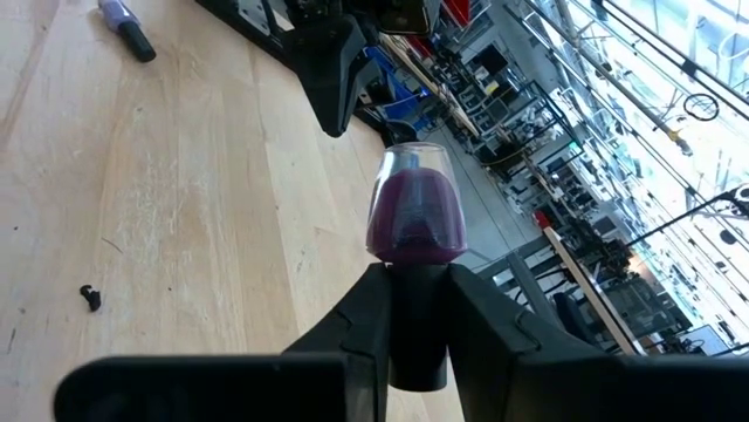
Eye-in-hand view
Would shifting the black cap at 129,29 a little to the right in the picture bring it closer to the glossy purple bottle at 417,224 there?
yes
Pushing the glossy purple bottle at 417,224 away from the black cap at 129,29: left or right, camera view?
right
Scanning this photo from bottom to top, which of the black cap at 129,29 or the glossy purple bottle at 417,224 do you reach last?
the black cap
